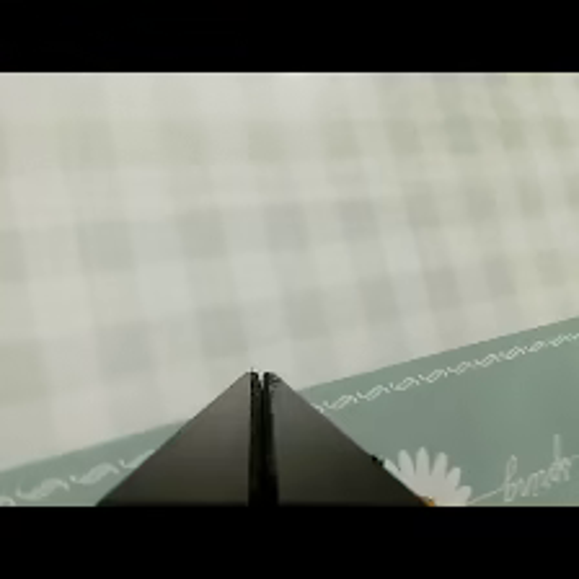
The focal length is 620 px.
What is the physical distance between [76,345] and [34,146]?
0.148 metres

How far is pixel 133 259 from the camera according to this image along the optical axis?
1.539ft

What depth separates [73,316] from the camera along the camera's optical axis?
0.441 m

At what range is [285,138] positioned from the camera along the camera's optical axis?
1.792 feet

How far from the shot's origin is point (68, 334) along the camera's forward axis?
437 millimetres

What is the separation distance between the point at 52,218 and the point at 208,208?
12.2cm

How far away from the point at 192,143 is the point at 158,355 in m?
0.176

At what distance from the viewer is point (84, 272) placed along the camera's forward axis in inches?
17.82

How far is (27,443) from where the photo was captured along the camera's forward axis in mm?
414

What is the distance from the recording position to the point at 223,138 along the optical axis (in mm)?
520

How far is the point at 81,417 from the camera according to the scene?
432 mm

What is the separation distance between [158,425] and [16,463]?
9.8 centimetres

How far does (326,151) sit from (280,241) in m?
0.102

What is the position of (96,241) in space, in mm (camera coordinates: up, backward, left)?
(43, -462, 128)

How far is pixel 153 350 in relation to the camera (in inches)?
18.20

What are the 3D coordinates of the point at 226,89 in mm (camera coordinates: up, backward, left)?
(182, -537, 38)

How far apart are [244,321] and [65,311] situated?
5.38 inches

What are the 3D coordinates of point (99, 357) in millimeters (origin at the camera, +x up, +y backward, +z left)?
(-42, -445, 122)
